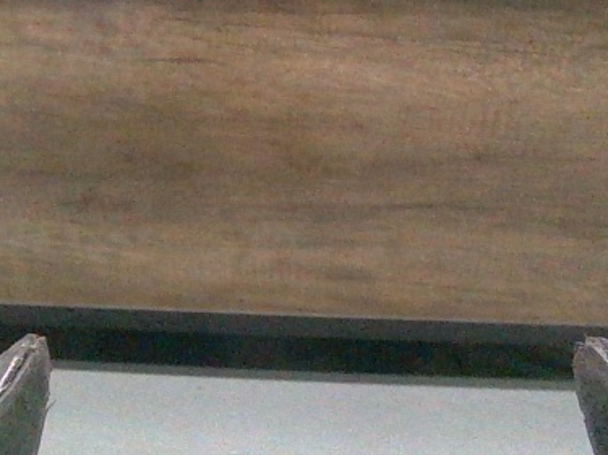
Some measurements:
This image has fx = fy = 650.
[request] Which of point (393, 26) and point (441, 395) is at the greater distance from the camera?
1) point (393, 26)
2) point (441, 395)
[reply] 2) point (441, 395)
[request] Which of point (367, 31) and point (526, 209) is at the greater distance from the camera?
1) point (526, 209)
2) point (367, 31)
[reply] 1) point (526, 209)
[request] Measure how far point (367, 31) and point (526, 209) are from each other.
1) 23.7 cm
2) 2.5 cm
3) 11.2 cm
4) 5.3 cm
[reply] 1) 23.7 cm
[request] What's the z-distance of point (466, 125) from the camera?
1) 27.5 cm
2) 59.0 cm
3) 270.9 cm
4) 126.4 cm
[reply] 2) 59.0 cm
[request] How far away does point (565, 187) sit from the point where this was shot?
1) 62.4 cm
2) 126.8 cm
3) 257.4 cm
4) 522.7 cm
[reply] 1) 62.4 cm
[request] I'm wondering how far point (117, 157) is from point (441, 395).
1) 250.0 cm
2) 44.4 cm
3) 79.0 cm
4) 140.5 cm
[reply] 2) 44.4 cm
